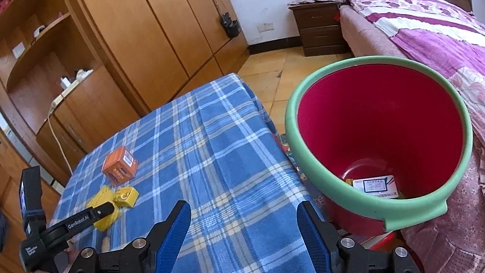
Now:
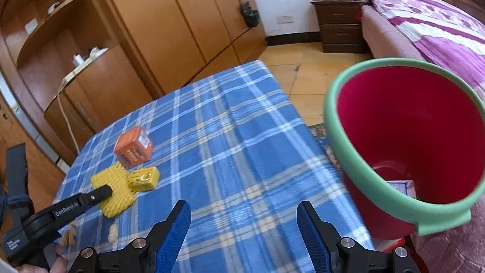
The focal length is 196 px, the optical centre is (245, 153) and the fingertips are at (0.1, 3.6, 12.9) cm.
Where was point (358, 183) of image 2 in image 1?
[317, 185]
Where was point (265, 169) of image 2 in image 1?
[231, 178]
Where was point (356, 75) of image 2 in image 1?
[321, 78]
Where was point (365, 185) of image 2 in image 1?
[324, 187]
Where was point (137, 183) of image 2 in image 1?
[119, 200]
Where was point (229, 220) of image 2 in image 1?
[201, 226]
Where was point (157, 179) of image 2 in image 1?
[135, 196]
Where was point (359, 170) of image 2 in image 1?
[316, 173]
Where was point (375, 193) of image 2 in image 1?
[335, 193]
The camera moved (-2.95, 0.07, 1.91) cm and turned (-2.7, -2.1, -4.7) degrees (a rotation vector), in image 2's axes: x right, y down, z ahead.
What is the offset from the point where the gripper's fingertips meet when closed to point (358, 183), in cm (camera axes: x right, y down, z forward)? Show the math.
Same point in image 1: (317, 185)
Lens distortion: too large to triangulate
Estimated depth ≈ 15.1 cm
Right of the camera ≈ 10.0 cm
Down from the camera ≈ 2.6 cm
Offset = (right, down, depth) − fingertips = (10.0, 2.6, 15.1) − (0.1, 3.6, 12.9) = (9.9, -1.0, 2.2) cm
If I closed now, would that point be between the fingertips? no
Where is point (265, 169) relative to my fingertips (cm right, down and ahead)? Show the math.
Same point in image 1: (231, 178)
Lens distortion: small
Corrected for the turn = (231, 178) rotated by (2.7, 2.1, 4.7) degrees = (237, 168)
Shift in x = 237 − 265 = -28 px
Pixels from centre = 237 − 245 = -8 px
Depth = (focal length × move right − pixels from centre × move ahead) / shift = (196 × (-2.95) − (-8) × 1.91) / (-28) = (-578.2 − (-15.28)) / (-28) = -562.92 / (-28) = 20.1 cm
Right of the camera = (x − centre x) × depth / focal length = (265 − 245) × 20.1 / 196 = 2.1 cm
Down from the camera = (y − centre y) × depth / focal length = (169 − 153) × 20.1 / 196 = 1.6 cm
Offset = (right, down, depth) − fingertips = (2.1, 1.6, 20.1) − (0.1, 3.6, 12.9) = (2.0, -2.0, 7.2) cm
If I closed now, would that point be between the fingertips? no
